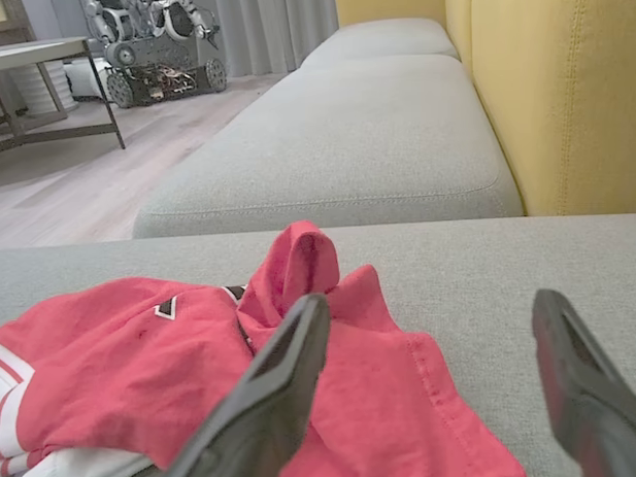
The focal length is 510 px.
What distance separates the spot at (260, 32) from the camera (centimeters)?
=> 381.6 cm.
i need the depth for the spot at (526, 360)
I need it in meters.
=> 0.291 m.
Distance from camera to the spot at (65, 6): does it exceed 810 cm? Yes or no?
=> No.
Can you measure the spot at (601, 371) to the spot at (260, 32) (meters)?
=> 4.042 m.
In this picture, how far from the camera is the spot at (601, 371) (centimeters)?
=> 7.6 cm.
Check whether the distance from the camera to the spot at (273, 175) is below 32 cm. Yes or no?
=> No.
